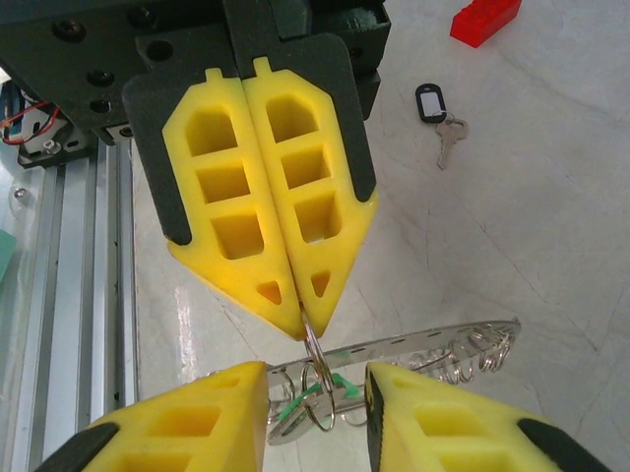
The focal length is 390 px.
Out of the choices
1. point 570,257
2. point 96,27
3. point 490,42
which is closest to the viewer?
point 96,27

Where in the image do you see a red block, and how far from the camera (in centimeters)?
(484, 20), 34.9 centimeters

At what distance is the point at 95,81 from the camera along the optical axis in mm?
99

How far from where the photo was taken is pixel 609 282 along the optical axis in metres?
0.25

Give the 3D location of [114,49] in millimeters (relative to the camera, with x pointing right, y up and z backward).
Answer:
(-48, 46, -93)

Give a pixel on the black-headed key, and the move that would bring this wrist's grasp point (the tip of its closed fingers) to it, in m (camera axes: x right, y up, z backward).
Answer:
(439,116), offset (0.107, 0.137, -0.230)

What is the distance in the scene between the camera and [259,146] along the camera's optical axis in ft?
0.29

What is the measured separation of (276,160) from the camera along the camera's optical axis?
89 mm

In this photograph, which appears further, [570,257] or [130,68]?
[570,257]

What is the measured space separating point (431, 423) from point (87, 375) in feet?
0.85

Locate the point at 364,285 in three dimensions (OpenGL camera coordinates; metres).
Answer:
(0.037, -0.033, -0.264)

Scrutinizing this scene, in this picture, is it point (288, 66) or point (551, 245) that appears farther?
point (551, 245)

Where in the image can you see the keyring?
[313,344]

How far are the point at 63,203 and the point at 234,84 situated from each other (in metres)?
0.31

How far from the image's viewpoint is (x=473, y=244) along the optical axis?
10.60 inches

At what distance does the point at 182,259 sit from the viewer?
87 millimetres

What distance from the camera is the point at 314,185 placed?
0.298 ft

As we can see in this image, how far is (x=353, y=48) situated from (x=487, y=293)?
0.629 feet

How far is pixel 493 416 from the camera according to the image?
6.5 centimetres

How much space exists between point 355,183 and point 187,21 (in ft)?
0.18
